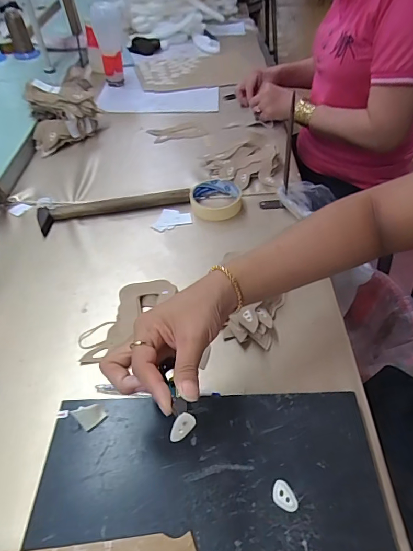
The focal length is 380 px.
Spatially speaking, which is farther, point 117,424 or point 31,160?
point 31,160

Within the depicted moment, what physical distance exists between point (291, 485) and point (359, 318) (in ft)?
2.897

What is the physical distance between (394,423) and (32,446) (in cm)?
38.3

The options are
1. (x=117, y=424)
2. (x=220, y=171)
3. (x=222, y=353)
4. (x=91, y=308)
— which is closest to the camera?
(x=117, y=424)

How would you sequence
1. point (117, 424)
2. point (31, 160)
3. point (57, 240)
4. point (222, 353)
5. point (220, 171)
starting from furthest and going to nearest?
point (31, 160)
point (220, 171)
point (57, 240)
point (222, 353)
point (117, 424)

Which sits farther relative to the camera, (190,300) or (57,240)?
(57,240)

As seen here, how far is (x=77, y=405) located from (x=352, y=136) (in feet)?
2.352

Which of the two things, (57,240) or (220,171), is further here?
(220,171)

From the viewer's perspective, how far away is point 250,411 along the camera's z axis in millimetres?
375

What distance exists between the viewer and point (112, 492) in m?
0.331

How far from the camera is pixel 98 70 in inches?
44.15

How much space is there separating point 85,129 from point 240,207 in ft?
1.365

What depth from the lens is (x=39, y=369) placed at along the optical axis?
451 mm

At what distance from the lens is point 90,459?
1.161ft

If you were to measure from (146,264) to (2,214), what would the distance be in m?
0.286

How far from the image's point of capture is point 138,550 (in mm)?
295

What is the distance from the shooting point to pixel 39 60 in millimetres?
1097

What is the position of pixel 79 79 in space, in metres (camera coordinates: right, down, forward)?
(-0.259, -0.402, 0.831)

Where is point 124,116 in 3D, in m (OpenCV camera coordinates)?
(-0.188, -0.367, 0.925)

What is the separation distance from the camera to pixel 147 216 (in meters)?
0.650

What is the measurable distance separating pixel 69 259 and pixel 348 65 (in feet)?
2.028

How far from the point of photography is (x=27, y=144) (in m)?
0.825

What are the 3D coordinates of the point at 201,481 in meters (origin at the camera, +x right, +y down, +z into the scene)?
(-0.004, 0.185, 0.333)
